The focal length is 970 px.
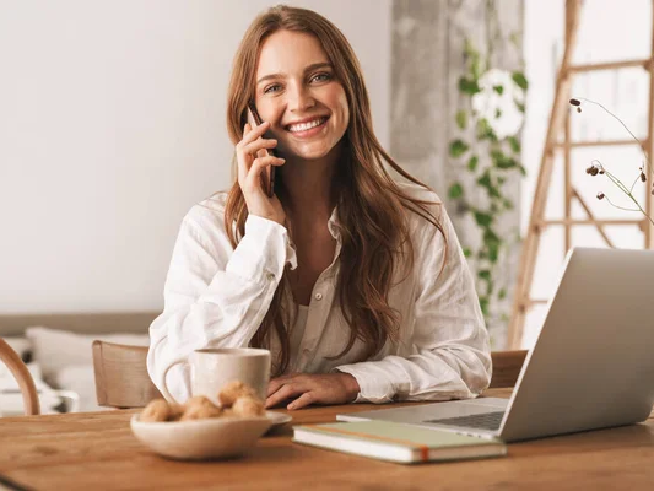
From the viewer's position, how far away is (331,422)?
1.35 m

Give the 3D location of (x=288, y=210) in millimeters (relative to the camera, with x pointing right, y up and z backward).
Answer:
(-81, 75, -2070)

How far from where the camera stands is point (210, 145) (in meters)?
4.50

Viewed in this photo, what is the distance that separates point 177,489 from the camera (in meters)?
0.91

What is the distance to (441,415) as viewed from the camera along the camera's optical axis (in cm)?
135

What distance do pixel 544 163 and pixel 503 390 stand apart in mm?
3120

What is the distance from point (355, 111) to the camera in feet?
6.68

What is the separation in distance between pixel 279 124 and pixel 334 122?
11 centimetres

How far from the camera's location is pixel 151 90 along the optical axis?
14.3 feet

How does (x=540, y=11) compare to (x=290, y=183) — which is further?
(x=540, y=11)

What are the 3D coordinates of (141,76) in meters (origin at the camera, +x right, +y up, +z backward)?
(-0.83, 0.75, -4.34)

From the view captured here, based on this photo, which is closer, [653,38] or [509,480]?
[509,480]

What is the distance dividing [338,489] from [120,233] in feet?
11.5

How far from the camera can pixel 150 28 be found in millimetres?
4347

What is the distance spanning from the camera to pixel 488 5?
5137mm

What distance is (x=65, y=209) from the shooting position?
165 inches

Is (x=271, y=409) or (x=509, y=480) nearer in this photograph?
(x=509, y=480)

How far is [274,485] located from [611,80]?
4.56 meters

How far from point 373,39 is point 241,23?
71 centimetres

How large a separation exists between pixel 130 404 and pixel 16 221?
2583mm

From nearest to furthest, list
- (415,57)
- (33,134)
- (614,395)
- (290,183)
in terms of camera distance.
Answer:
(614,395), (290,183), (33,134), (415,57)

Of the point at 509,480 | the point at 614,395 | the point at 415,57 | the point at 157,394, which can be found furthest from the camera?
the point at 415,57

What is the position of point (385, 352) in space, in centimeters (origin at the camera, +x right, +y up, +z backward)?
(12, -22, -195)
